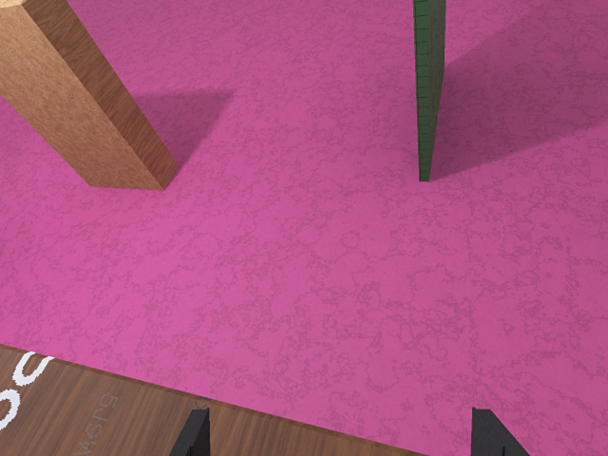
[request] How far away from the viewer does the point at column 267, row 313 sit?
A. 6 feet
B. 4 feet
[reply] B
[request] Camera-to-point at column 250, row 383 range?
A. 7 feet
B. 4 feet
[reply] B
[request] Am I right that the point at column 452, row 249 is closer to the camera than the point at column 129, row 220, or not?
A. No
B. Yes
[reply] B
[request] Of the point at column 164, row 149 and the point at column 44, row 407, which one is farther from the camera?
A. the point at column 164, row 149
B. the point at column 44, row 407
[reply] A
[request] Please give distance of the point at column 164, row 149 from the point at column 267, row 313.
A. 6 feet
B. 11 feet
C. 3 feet
D. 1 foot
[reply] C
[request] Quick sanity check: the point at column 148, row 105 more than 4 feet out from the camera?
A. No
B. Yes
[reply] B
[request] Please determine how far apart the point at column 250, row 383 and the point at column 452, row 249 are.
A. 4 feet
B. 1 foot
C. 8 feet
D. 2 feet
[reply] D
